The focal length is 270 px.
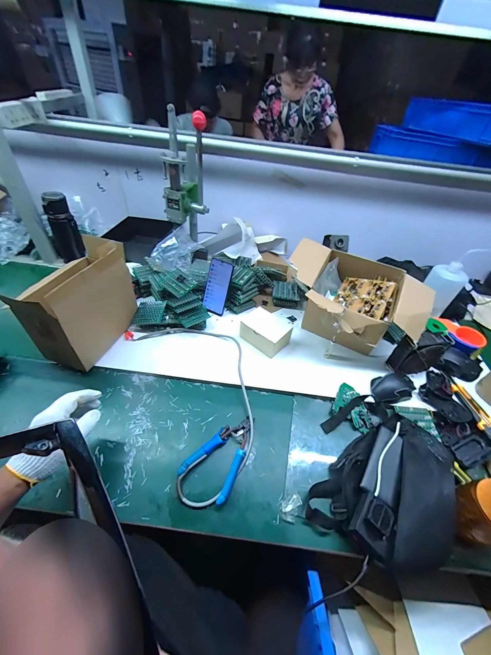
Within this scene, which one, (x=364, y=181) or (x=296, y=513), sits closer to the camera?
(x=296, y=513)

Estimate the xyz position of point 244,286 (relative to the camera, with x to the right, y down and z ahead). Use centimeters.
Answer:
(-0.4, -12.1, 80.1)

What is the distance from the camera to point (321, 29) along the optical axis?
133.0 centimetres

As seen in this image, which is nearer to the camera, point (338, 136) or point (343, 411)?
point (343, 411)

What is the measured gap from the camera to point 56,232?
87.8 centimetres

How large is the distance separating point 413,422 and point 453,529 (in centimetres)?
20.8

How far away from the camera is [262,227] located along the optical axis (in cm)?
117.7

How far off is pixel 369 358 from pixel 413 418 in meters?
0.183

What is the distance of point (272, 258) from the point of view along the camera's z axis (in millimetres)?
1141

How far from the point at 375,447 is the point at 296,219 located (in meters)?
0.935

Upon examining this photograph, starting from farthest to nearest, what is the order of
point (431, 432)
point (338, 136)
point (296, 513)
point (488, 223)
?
point (338, 136) > point (488, 223) > point (431, 432) > point (296, 513)

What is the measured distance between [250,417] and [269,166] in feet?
2.862

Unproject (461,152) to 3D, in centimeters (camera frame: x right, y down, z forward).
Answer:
(106.2, -86.2, 132.1)

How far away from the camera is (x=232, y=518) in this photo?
1.605 ft

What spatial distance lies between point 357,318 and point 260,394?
0.297 metres

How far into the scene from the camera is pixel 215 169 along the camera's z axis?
36.54 inches

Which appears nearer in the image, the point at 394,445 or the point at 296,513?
the point at 296,513

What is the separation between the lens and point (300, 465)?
0.555 metres

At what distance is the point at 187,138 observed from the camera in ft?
2.763

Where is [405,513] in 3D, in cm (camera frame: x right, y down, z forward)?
(27.6, 32.1, 46.4)

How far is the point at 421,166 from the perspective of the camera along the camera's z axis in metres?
0.962

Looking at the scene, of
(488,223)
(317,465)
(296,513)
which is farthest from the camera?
(488,223)

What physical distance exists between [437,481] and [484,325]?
27.60 inches
